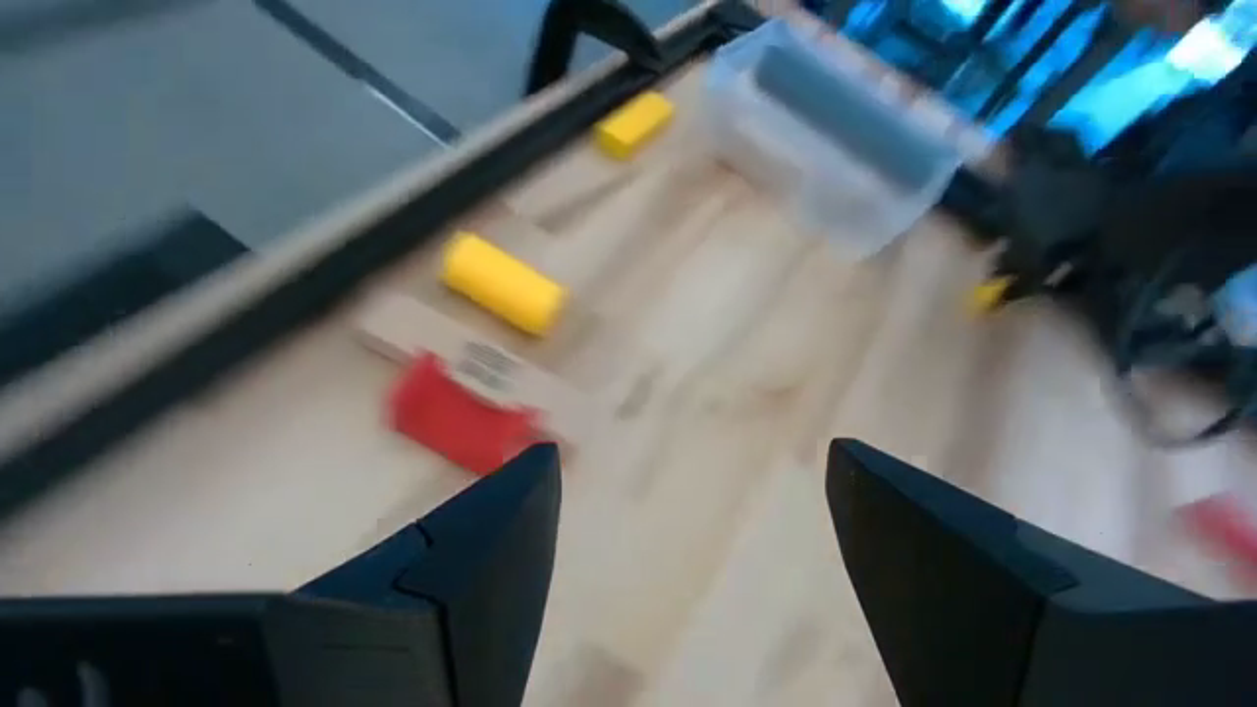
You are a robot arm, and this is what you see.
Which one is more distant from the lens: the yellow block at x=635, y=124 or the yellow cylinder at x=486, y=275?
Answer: The yellow block, I'd say.
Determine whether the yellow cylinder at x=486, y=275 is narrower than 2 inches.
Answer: yep
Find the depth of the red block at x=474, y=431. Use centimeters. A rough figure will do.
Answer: Depth: 29 centimeters.
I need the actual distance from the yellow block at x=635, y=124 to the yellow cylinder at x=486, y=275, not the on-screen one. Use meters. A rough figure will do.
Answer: Straight line: 0.20 meters.
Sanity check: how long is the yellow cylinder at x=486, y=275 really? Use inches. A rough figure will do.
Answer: I'd say 3 inches.
